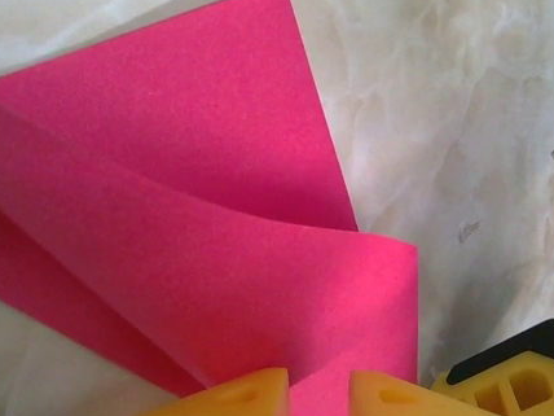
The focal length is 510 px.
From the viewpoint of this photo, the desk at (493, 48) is 165 millimetres away.
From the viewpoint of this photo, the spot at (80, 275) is 80 millimetres away.
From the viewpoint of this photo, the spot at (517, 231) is 191 millimetres away.
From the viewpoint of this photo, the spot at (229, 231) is 91 millimetres away.
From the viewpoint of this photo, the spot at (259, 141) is 102 millimetres away.
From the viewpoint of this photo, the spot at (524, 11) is 179 millimetres away.
